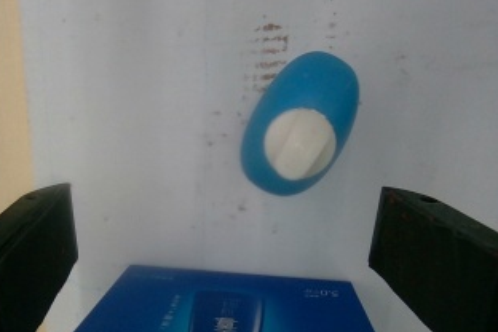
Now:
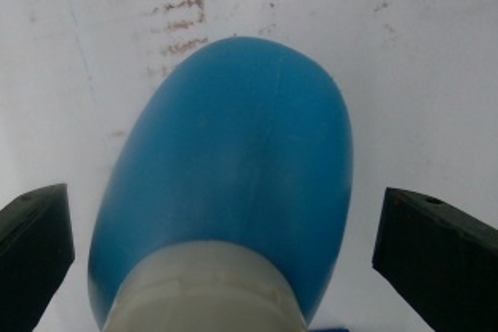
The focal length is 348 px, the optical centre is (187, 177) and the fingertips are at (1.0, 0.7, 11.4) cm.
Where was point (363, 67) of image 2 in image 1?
[384, 94]
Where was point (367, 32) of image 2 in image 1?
[389, 72]
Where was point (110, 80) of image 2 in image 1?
[219, 78]
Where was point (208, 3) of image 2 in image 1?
[290, 40]
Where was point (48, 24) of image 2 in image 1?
[188, 39]
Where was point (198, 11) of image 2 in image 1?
[283, 44]
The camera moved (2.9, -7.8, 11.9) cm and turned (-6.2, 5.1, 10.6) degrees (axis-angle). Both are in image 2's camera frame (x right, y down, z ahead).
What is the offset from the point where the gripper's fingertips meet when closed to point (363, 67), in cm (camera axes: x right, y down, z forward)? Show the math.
Match in image 1: (384, 94)
Lens distortion: small
Corrected for the turn = (384, 94) rotated by (6.2, -5.1, -10.6) degrees = (330, 25)
Shift in y = 25 − 67 = -42 px
Pixels from centre = 25 − 177 = -152 px
Depth = (focal length × move down − pixels from centre × move ahead) / shift = (348 × (-7.8) − (-152) × 11.9) / (-42) = (-2714.4 − (-1808.8)) / (-42) = -905.6 / (-42) = 21.6 cm
Right of the camera = (x − centre x) × depth / focal length = (363 − 187) × 21.6 / 348 = 10.9 cm
Down from the camera = (y − centre y) × depth / focal length = (67 − 177) × 21.6 / 348 = -6.8 cm
Offset = (right, down, depth) − fingertips = (10.9, -6.8, 21.6) − (1.0, 0.7, 11.4) = (9.9, -7.5, 10.2) cm
Between the fingers? no
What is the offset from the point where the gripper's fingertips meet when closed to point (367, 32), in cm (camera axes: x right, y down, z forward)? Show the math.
Match in image 1: (389, 72)
Lens distortion: small
Corrected for the turn = (389, 72) rotated by (6.2, -5.1, -10.6) degrees = (332, 2)
Shift in x = 332 − 367 = -35 px
Pixels from centre = 332 − 187 = 145 px
Depth = (focal length × move right − pixels from centre × move ahead) / shift = (348 × 2.9 − 145 × 11.9) / (-35) = (1009.2 − 1725.5) / (-35) = -716.3 / (-35) = 20.5 cm
Right of the camera ≈ 10.7 cm
Down from the camera ≈ -8.7 cm
Offset = (right, down, depth) − fingertips = (10.7, -8.7, 20.5) − (1.0, 0.7, 11.4) = (9.7, -9.4, 9.1) cm
Between the fingers? no
